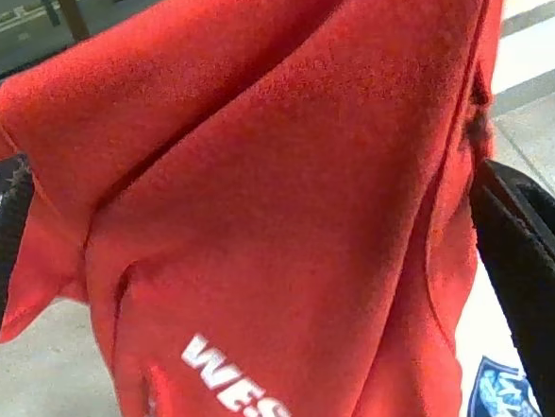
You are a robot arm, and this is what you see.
Q: Could you estimate how far the spot at (x=500, y=395) is from the camera?
[A] 0.546 metres [B] 1.049 metres [C] 3.875 metres [D] 2.016 metres
A: A
Q: How much distance separates the camera from the spot at (x=71, y=368)?
[A] 0.925 metres [B] 0.538 metres
A: A
Q: Please tell me the depth of the spot at (x=493, y=381) as seen from the camera.
[A] 0.362 metres [B] 0.839 metres [C] 0.551 metres [D] 1.278 metres
A: C
Q: What depth does the camera see the spot at (x=38, y=416) at?
[A] 0.893 metres [B] 1.251 metres [C] 0.637 metres [D] 1.754 metres
A: A
Q: Is the spot at (x=536, y=147) less than 0.59 metres out from the lens?
[A] Yes [B] No
A: B
Q: i need the depth for the spot at (x=42, y=345)
[A] 1.636 metres [B] 0.943 metres
A: B
Q: distance from the spot at (x=536, y=147) to the spot at (x=71, y=368)?
[A] 1.650 metres [B] 0.839 metres [C] 3.246 metres [D] 6.386 metres
A: B
